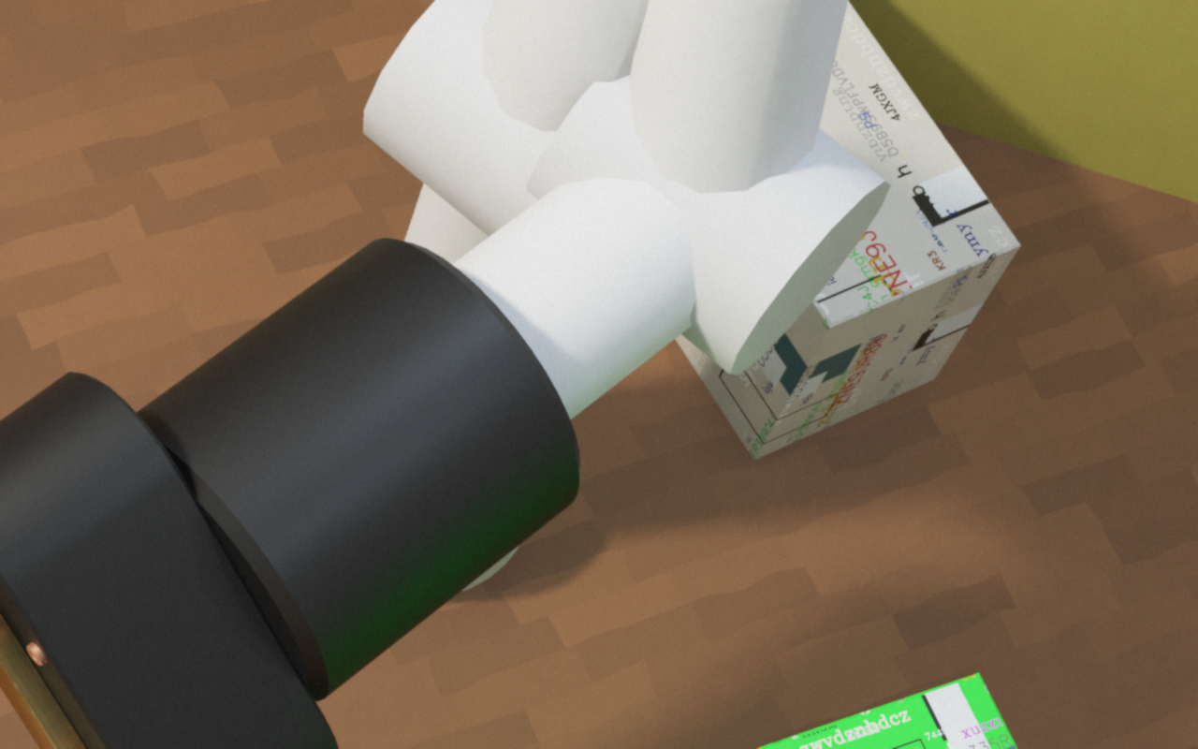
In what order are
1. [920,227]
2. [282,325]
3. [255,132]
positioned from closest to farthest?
[282,325] → [920,227] → [255,132]

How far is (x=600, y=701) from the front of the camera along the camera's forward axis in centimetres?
88.3

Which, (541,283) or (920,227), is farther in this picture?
(920,227)

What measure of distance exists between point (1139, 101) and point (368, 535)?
0.417 metres

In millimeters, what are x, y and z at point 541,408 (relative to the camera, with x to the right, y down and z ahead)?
(-12, 7, 667)

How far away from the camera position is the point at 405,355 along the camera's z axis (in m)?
0.659

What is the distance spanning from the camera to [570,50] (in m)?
0.697

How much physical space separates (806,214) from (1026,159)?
1.099 ft

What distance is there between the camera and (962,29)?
0.974 metres

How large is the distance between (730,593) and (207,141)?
0.683ft

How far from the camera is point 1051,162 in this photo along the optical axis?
40.03 inches

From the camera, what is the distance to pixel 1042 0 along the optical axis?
0.955 m

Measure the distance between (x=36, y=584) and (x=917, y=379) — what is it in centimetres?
39.1

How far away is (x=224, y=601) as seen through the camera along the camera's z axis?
0.649m

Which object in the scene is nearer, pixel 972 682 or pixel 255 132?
pixel 972 682

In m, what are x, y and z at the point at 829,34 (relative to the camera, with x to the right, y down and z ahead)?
(0.050, -0.073, 0.677)

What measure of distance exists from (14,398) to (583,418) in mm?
166

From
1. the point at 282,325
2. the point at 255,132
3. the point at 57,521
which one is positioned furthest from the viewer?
the point at 255,132

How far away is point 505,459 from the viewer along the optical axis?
2.181 ft

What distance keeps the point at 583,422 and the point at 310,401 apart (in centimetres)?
28.1

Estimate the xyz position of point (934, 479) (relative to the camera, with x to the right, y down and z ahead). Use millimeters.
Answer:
(101, 32, 946)

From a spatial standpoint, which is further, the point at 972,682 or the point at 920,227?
the point at 920,227

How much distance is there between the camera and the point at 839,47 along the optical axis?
0.917 meters
